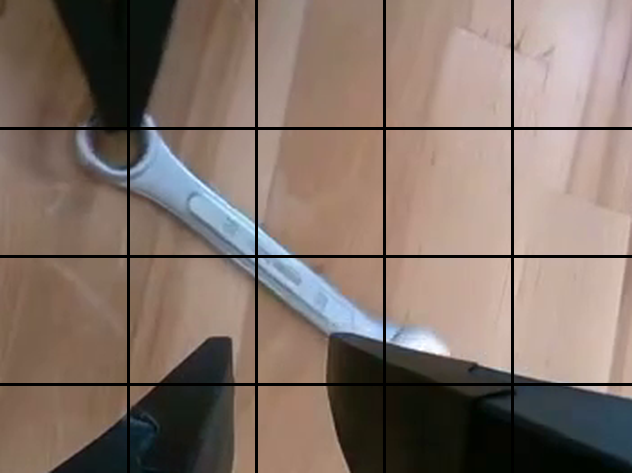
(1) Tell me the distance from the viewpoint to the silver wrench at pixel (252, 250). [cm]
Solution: 15.9 centimeters.
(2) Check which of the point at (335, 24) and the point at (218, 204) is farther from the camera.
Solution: The point at (335, 24).
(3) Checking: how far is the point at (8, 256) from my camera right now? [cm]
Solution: 13.5 centimeters.
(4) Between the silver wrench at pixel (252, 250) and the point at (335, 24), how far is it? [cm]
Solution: 7.4 centimeters.
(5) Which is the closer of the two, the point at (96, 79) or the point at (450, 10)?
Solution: The point at (96, 79).
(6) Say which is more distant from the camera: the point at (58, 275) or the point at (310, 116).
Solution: The point at (310, 116).
